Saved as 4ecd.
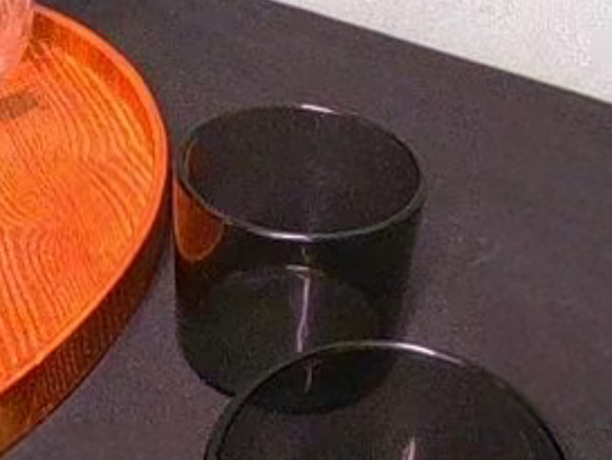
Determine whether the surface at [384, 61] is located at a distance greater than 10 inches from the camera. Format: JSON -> {"estimate": true}
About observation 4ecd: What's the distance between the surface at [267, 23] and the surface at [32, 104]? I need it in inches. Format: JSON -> {"estimate_in": 5.5}
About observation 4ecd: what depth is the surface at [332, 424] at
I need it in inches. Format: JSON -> {"estimate_in": 7.2}
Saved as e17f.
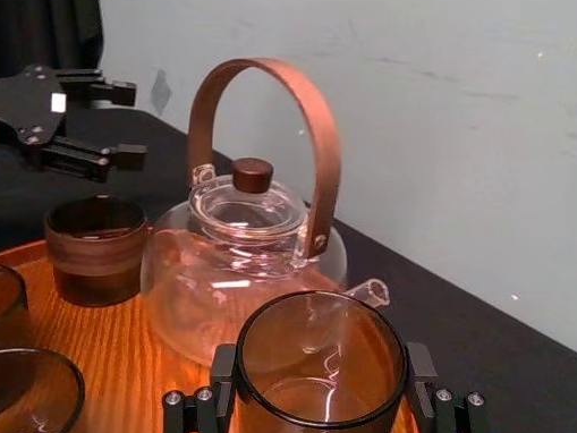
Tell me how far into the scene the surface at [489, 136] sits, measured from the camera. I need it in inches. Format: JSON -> {"estimate_in": 14.9}
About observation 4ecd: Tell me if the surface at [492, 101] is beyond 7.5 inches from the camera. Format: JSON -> {"estimate": true}
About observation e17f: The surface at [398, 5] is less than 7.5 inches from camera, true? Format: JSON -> {"estimate": false}
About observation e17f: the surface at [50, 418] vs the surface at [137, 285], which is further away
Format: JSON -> {"estimate": "surface at [137, 285]"}
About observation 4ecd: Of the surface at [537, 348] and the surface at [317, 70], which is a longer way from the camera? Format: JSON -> {"estimate": "surface at [317, 70]"}
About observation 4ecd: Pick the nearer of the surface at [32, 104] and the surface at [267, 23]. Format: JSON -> {"estimate": "surface at [32, 104]"}
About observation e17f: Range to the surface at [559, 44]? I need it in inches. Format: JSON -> {"estimate_in": 12.8}
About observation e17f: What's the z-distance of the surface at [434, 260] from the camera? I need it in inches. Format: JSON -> {"estimate_in": 17.4}
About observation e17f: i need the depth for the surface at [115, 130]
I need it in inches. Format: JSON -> {"estimate_in": 28.1}
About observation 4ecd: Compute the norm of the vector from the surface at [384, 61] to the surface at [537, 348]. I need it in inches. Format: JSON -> {"estimate_in": 7.8}
